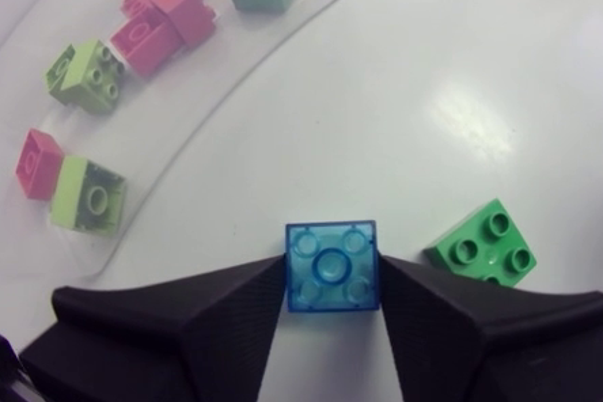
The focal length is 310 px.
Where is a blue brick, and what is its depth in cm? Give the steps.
Pixel: (333, 269)
Endpoints: (330, 223), (333, 310)
Size in the image = sqrt((333 - 330)^2 + (310 - 223)^2) = 87 px
Real size: about 2.8 cm
Depth = focal length * real size / size in the image = 310 * 2.8 / 87 = 10.0 cm
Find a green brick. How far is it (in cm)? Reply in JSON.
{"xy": [91, 188], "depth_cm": 10.5}
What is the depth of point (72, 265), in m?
0.123
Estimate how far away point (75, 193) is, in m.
0.097
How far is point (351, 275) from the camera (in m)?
0.094
